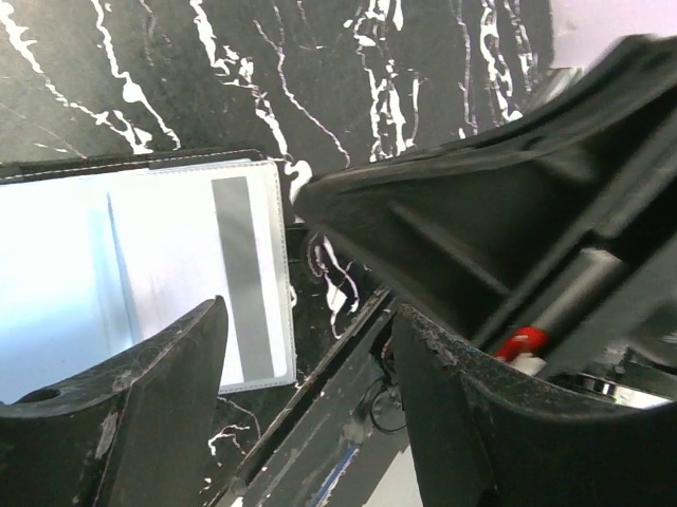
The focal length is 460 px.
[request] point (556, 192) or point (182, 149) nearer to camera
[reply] point (556, 192)
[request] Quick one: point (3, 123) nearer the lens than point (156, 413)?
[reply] no
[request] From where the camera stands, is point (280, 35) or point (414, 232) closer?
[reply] point (414, 232)
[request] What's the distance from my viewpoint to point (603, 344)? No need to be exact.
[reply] 130 mm
